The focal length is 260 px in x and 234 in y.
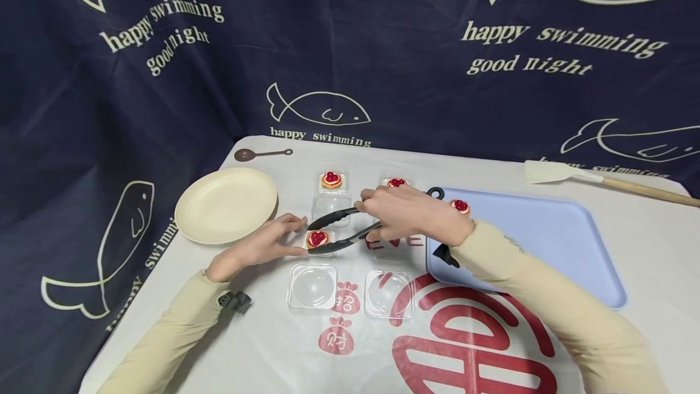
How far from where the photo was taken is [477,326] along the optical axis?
15.19 inches

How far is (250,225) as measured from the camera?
0.501 meters

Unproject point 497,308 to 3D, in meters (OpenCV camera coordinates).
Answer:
(0.238, 0.193, 0.400)

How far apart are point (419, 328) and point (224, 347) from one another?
0.291 m

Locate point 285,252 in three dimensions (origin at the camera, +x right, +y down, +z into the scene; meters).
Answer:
(-0.096, 0.101, 0.417)

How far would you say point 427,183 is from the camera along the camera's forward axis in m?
0.555

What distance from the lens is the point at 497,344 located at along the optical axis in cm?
37.5

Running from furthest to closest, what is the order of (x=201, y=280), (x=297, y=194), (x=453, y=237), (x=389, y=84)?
1. (x=297, y=194)
2. (x=389, y=84)
3. (x=201, y=280)
4. (x=453, y=237)

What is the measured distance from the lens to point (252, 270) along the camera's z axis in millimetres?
452

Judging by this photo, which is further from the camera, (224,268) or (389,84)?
(389,84)

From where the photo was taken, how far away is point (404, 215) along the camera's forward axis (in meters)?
0.310

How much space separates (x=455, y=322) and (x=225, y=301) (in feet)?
1.104

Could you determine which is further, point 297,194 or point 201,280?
point 297,194

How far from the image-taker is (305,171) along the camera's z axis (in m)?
0.588

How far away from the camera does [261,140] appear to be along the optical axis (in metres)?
0.655

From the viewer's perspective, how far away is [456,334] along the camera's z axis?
38.2 cm

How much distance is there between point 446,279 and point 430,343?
0.107 m

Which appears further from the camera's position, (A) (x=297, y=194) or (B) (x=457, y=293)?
(A) (x=297, y=194)

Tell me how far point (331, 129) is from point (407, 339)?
485 millimetres

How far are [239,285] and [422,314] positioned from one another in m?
0.302

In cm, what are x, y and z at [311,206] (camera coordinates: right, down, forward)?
(-6.7, 2.2, 52.9)

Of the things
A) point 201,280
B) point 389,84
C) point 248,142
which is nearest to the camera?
point 201,280

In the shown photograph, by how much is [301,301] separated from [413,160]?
0.411m
